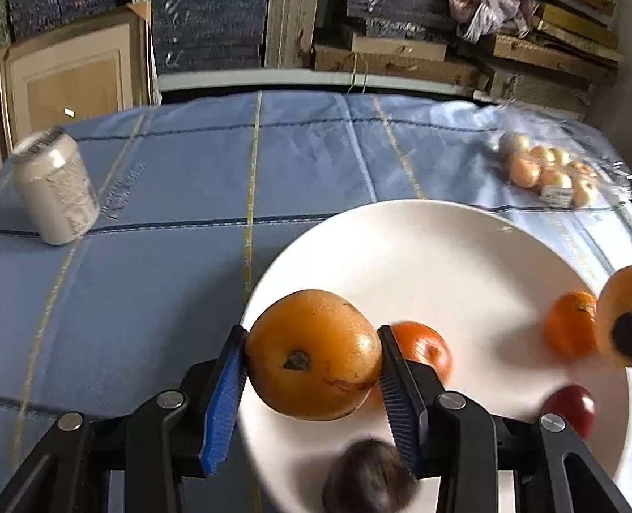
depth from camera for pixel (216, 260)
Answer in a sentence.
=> Looking through the camera, pixel (216, 260) is about 249 millimeters away.
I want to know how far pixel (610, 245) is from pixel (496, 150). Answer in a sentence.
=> A string stretched from pixel (610, 245) to pixel (496, 150) would measure 190 millimeters.
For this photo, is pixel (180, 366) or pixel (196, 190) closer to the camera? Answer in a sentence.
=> When pixel (180, 366) and pixel (196, 190) are compared by distance to the camera, the closer is pixel (180, 366).
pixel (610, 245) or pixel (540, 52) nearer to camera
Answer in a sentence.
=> Checking pixel (610, 245) against pixel (540, 52), the one with less depth is pixel (610, 245).
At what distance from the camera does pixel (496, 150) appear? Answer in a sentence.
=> Looking through the camera, pixel (496, 150) is about 392 millimeters away.
